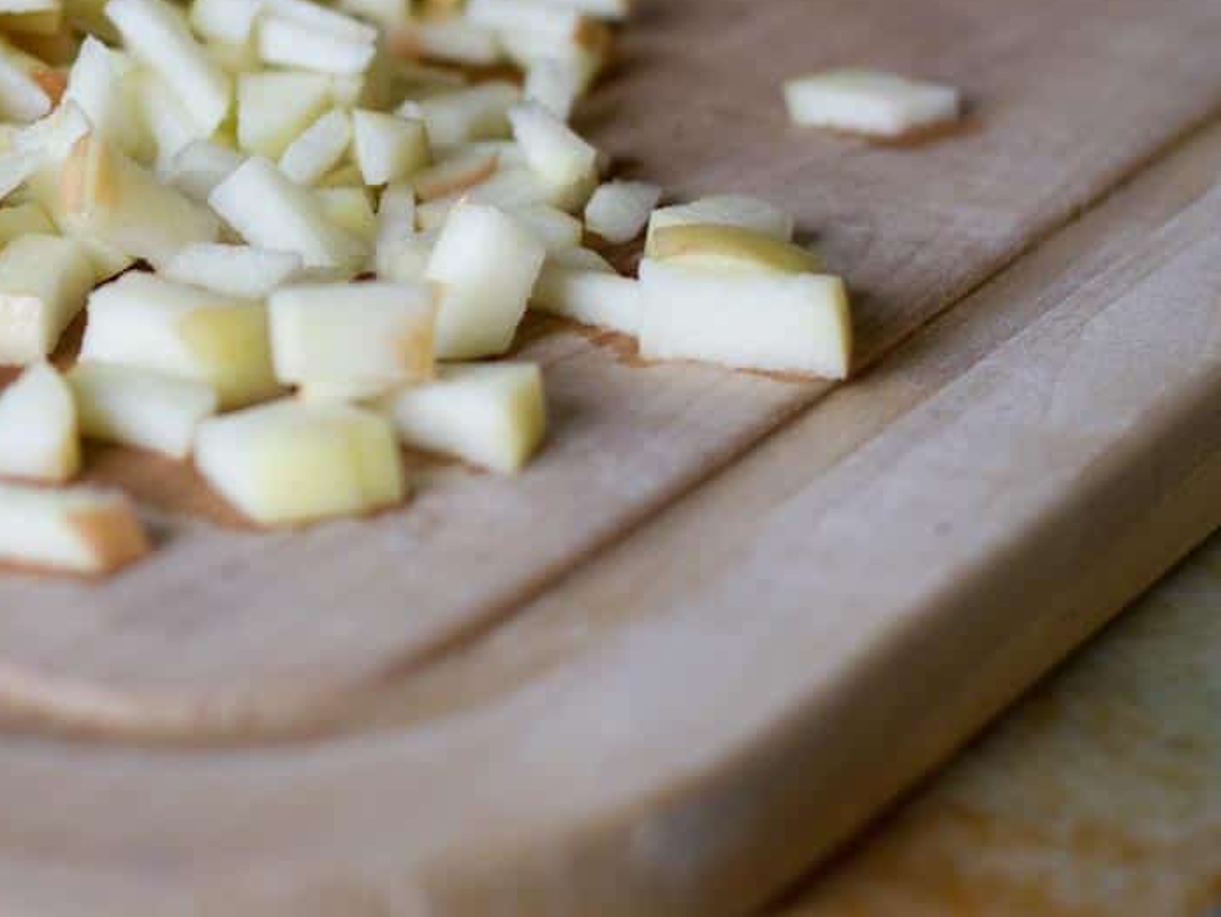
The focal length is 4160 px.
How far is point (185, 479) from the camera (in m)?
0.330
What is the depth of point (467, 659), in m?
0.309
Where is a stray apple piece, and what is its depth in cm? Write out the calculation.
Pixel: (301, 462)
Edge pixels: (196, 454), (400, 469)
Span in the image = sqrt((400 - 196)**2 + (469 - 454)**2) = 205 px
True span ~ 1.6 cm
Depth = focal length * true span / span in the image = 4160 * 1.6 / 205 = 32.5 cm
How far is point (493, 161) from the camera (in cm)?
37.4
